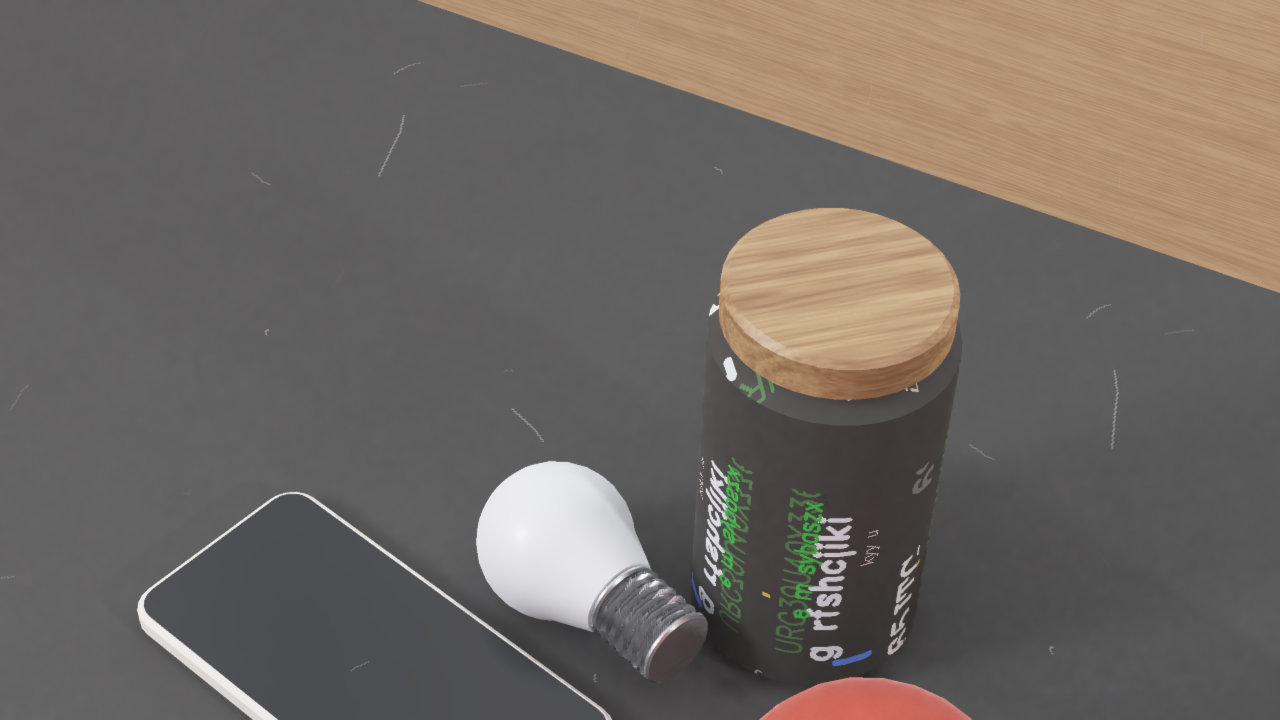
From where this photo was taken, how far away is the jar at pixel column 822, row 441?
A: 96.9 cm
B: 59.7 cm
Answer:
B
I'd like to know the distance between the jar at pixel column 822, row 441 and the point at column 544, row 431.
A: 17.5 cm
B: 60.9 cm
C: 32.7 cm
D: 9.4 cm
Answer:
A
Would the point at column 544, row 431 be farther from the viewpoint than the point at column 868, row 685?
A: No
B: Yes
Answer:
B
Would the bulb at pixel column 584, row 566 be farther from the viewpoint than the point at column 695, row 310?
A: No
B: Yes
Answer:
A
What's the camera depth reading for the point at column 795, row 423?
A: 88.7 cm
B: 59.5 cm
Answer:
B
